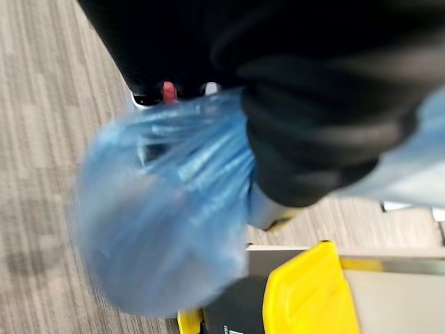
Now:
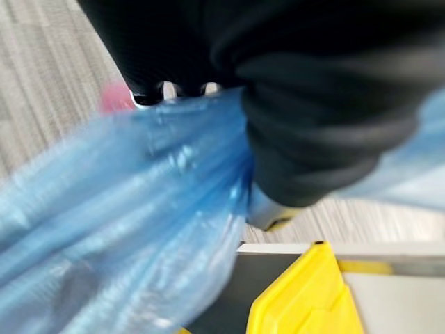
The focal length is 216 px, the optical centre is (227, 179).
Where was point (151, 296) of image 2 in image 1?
hidden
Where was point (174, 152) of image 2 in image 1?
hidden
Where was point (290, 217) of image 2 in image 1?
on the gripper
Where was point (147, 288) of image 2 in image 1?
hidden
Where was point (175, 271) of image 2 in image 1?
hidden
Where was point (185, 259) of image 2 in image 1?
hidden
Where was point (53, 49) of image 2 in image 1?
hidden
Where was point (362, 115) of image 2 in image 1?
on the gripper
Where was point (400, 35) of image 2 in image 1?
on the gripper
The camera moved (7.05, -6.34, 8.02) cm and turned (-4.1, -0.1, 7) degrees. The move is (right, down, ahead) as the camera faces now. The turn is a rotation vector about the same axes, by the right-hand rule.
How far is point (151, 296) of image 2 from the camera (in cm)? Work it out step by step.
In image 1: hidden, so can't triangulate
Depth by eye ≈ 11.0 cm
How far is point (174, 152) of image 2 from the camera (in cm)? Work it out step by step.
In image 1: hidden, so can't triangulate
Depth by eye ≈ 11.2 cm
